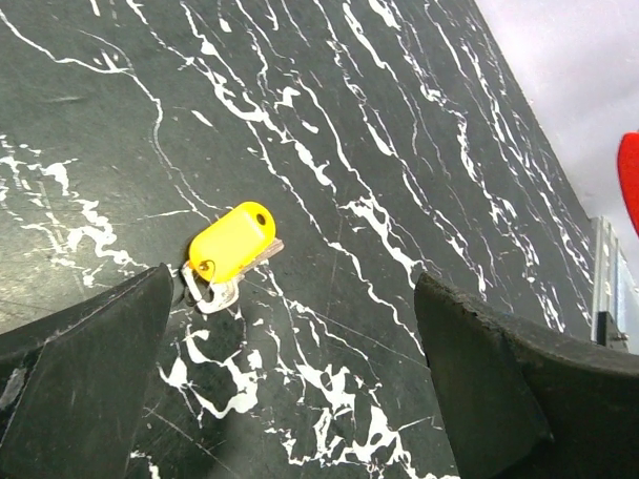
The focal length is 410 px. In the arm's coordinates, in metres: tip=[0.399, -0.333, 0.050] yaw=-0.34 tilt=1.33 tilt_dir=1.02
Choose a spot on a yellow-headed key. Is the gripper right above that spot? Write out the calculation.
Yellow-headed key: at (229, 245)
Where the gripper would land: (239, 297)
Gap right in the picture ~ -0.012 m
Gap up in the picture ~ 0.018 m
Picture right, in the arm's axes = (cos(yaw), sin(yaw)) = (cos(-0.34), sin(-0.34)) = (0.943, -0.333)
Picture up, in the arm's axes = (-sin(yaw), cos(yaw)) = (0.333, 0.943)
Move = gap right * picture right + gap up * picture up = -0.012 * (0.943, -0.333) + 0.018 * (0.333, 0.943) = (-0.005, 0.021) m
Target = tip + move = (0.399, -0.333) + (-0.005, 0.021) = (0.394, -0.312) m
Length of the move = sqrt((-0.005)**2 + 0.021**2) = 0.022 m
Lined up (within 0.02 m)? 0.022 >= 0.02, so no
